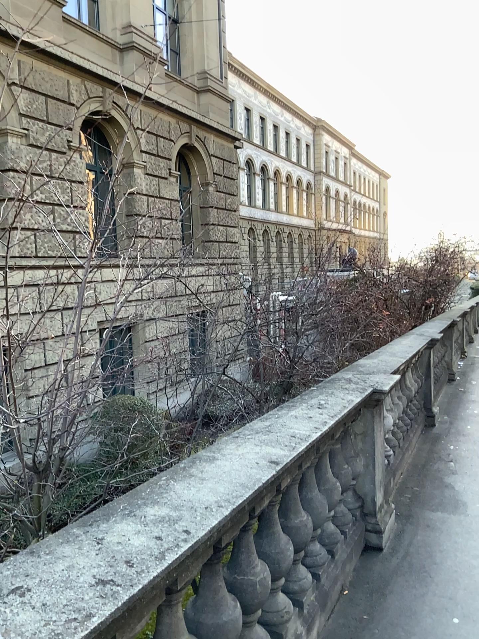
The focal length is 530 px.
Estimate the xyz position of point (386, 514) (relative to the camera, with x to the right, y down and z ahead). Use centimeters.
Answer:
(104, 142, 372)

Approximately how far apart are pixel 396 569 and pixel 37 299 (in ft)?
8.56

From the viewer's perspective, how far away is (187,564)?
130 cm

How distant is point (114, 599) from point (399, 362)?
3.15 meters

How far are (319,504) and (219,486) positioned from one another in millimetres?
1367

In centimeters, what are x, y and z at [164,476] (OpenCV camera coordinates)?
(-24, 52, 169)

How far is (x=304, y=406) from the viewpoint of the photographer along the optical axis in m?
2.62

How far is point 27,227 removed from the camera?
1.58 metres

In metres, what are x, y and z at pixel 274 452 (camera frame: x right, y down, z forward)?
(0.13, 0.51, 1.95)

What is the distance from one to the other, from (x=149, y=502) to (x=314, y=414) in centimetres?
118

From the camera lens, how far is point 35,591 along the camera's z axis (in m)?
1.06

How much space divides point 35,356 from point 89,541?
87cm

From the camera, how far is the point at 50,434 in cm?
183

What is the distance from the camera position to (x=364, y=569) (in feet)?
10.2

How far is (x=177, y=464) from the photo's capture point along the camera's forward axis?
1.84 m

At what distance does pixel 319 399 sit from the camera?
8.98 feet

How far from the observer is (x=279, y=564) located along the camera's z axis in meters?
2.19

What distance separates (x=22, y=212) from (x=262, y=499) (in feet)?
4.20
